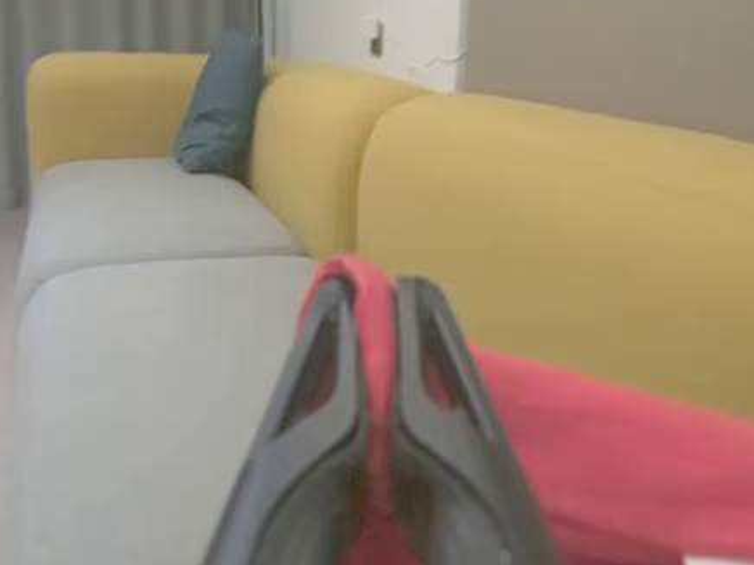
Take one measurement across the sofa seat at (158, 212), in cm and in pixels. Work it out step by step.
Physical size ≈ 56.0 cm
Endpoints: (27, 235), (255, 196)
Apparent size = √((255 − 27)² + (235 − 196)²) = 231 px
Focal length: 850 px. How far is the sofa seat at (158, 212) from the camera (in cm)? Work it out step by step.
Distance from the camera = focal length × physical size / apparent size = 850 × 56.0 / 231 = 206.1 cm
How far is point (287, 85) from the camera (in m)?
2.180
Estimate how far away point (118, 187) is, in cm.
219.0
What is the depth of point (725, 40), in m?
1.146
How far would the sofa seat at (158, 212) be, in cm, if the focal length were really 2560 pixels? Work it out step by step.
Distance from the camera = focal length × physical size / apparent size = 2560 × 56.0 / 231 = 620.6 cm
